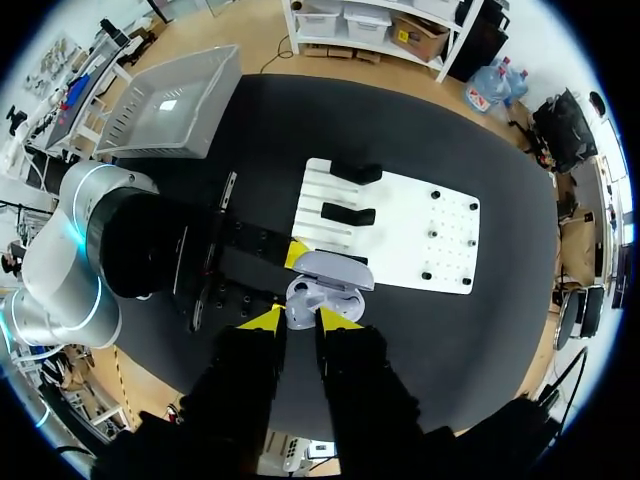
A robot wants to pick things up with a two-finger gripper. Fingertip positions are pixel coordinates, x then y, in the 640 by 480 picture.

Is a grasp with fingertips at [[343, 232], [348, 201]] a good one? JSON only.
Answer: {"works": true}

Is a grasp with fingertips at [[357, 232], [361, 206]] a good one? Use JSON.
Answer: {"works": true}

